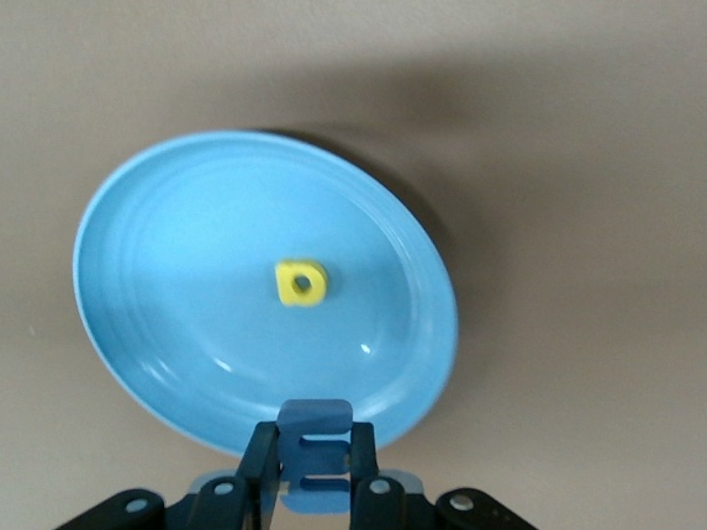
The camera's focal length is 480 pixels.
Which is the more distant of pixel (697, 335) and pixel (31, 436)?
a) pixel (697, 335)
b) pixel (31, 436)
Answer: b
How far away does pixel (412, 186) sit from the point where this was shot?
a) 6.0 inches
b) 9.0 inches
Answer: b
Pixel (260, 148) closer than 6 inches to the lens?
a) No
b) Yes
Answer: a
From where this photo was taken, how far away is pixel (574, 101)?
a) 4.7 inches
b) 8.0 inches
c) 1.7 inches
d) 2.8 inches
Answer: b
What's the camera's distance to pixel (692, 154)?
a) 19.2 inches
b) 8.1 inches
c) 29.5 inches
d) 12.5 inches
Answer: b
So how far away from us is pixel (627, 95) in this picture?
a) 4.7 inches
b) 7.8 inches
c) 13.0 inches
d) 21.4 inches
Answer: b
